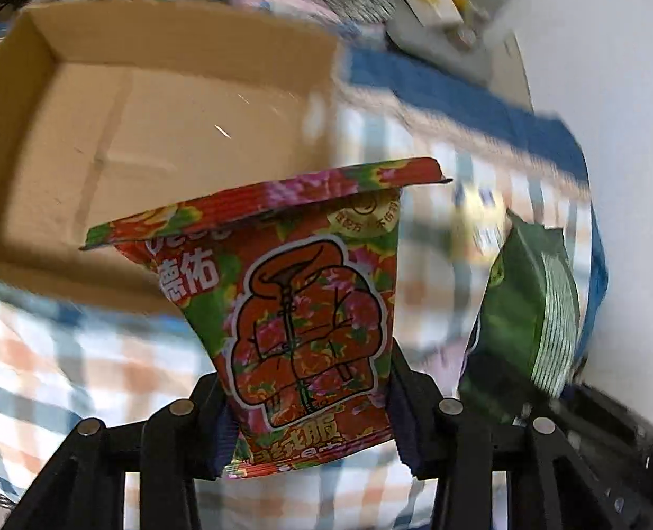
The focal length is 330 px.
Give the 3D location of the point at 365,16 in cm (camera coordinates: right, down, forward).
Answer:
(12.9, -75.6, 77.4)

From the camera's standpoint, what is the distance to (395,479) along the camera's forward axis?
0.35 meters

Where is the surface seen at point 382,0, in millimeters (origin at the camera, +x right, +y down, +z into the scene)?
(182, -805, 737)

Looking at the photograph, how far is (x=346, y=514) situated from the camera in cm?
32.7

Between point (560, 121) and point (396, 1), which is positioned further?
point (396, 1)

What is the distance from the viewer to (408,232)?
0.36 metres

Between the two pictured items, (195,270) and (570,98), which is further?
(570,98)

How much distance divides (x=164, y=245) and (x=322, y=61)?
0.27 meters

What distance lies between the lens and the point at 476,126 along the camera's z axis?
0.41m

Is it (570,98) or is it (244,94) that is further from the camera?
(570,98)

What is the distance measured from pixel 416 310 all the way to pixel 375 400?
272 mm

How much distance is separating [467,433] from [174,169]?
0.31m

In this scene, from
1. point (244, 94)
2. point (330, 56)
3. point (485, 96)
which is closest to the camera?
point (330, 56)

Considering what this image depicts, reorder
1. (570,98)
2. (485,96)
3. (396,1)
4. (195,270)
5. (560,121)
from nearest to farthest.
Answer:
1. (195,270)
2. (485,96)
3. (560,121)
4. (570,98)
5. (396,1)

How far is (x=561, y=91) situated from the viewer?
2.079 feet

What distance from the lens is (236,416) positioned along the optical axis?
9.3 centimetres

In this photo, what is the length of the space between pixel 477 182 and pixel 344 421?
0.39 metres

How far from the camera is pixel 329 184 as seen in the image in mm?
75

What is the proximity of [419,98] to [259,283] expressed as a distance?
40.2 cm

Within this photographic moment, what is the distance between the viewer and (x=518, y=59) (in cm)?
77.3

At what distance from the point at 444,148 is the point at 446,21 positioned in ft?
2.40

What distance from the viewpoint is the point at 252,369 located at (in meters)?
0.09

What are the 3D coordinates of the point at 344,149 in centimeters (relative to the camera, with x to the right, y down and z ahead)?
(2.0, -12.6, 33.8)
